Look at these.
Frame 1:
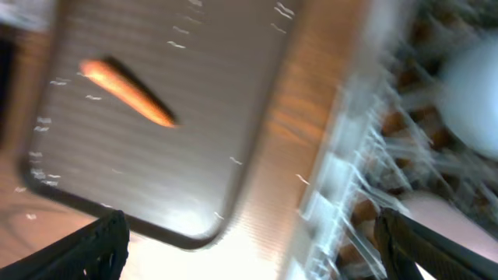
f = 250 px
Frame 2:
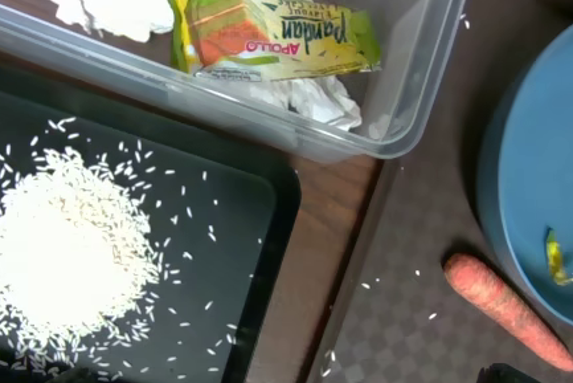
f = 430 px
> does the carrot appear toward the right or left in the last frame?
right
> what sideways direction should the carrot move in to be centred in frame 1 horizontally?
right
